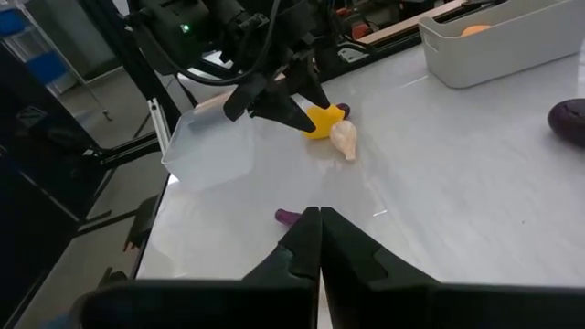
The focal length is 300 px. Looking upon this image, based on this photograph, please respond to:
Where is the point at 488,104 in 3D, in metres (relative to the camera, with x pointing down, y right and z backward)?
(-0.081, 0.259, -0.389)

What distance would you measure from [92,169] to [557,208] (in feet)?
2.65

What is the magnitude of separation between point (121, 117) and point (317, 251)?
13.019ft

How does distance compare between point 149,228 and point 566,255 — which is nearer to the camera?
point 566,255

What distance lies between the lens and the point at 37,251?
1.87 metres

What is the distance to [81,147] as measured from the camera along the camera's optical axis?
0.65m

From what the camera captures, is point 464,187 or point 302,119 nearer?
point 464,187

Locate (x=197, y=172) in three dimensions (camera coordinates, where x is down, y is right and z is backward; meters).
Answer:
(0.010, -0.142, -0.441)

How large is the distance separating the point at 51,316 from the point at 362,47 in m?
2.03

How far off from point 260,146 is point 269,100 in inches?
6.94

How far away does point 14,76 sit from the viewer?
7.370ft

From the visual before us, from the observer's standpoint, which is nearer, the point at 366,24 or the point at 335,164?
the point at 335,164

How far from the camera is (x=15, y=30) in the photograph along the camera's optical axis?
2.83 metres

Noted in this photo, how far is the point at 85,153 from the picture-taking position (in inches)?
25.88

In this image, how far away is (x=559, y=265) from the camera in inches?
8.64

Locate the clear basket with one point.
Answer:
[208, 151]

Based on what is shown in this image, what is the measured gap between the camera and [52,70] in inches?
121.45

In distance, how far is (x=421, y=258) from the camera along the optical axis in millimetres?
260
